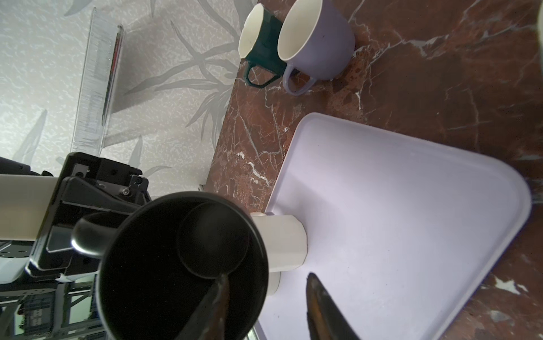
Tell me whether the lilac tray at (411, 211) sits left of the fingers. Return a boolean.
false
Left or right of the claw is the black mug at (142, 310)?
Looks like left.
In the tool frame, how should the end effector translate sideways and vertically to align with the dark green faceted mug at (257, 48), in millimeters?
Shift 16 mm to the left and 117 mm up.
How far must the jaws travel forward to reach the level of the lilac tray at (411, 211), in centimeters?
9.9 cm.
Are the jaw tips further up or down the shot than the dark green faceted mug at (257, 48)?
In the shot, the jaw tips appear further down.
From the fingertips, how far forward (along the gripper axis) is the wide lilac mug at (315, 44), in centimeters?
Roughly 23.3 cm.
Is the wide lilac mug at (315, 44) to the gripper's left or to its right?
That's right.
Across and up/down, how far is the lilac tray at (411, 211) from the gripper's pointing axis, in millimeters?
The sideways and vertical offset from the gripper's axis to the lilac tray at (411, 211) is 151 mm to the right and 36 mm down.
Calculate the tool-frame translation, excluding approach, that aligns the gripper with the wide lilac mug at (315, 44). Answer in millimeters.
To line the gripper up with the wide lilac mug at (315, 44) in its own frame, it should move 64 mm to the right and 115 mm up.
